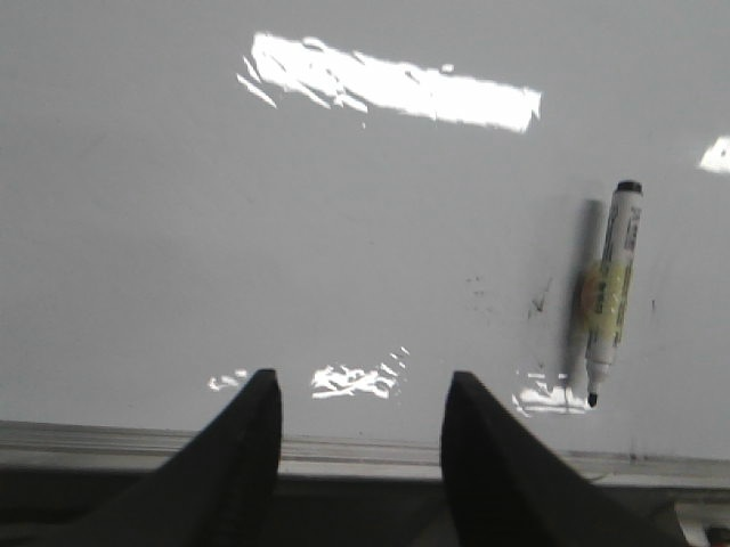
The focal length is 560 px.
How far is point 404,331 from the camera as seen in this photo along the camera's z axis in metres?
0.300

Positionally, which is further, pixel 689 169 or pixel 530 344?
pixel 689 169

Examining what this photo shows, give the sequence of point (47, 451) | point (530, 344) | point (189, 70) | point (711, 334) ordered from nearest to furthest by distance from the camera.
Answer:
point (47, 451) < point (189, 70) < point (530, 344) < point (711, 334)

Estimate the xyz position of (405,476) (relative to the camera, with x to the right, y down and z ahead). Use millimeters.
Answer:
(21, 118, 296)

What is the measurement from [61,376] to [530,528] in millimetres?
240

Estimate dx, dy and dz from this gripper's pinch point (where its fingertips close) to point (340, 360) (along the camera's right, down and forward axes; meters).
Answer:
(-0.013, 0.023, 0.172)

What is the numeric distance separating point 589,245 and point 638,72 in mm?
117

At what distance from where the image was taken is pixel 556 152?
13.21 inches

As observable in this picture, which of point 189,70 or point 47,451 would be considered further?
point 189,70

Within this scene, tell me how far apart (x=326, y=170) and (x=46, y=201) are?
129 mm

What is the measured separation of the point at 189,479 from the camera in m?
0.073

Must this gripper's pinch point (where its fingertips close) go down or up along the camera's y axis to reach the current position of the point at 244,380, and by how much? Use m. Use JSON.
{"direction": "down", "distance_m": 0.030}

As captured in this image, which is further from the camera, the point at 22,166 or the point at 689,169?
the point at 689,169

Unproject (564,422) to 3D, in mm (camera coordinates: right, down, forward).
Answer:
(114, 99, 327)

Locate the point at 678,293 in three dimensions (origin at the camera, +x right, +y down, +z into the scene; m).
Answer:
(0.197, 0.027, 0.358)

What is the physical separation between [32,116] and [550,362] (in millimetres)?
293

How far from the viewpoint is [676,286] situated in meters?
0.358

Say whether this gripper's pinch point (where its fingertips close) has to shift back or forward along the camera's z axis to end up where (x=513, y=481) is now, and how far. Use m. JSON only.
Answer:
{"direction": "back", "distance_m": 0.041}

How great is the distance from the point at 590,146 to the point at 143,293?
26.6 centimetres

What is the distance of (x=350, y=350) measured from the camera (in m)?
0.290

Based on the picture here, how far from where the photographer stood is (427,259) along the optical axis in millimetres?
306

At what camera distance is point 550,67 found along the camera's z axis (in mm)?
338

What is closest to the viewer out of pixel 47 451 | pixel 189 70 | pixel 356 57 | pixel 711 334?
pixel 47 451

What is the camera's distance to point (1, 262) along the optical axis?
245 mm

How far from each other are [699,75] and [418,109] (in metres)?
0.204

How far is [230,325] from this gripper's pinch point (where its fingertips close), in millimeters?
169

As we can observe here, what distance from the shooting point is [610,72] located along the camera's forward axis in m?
0.351
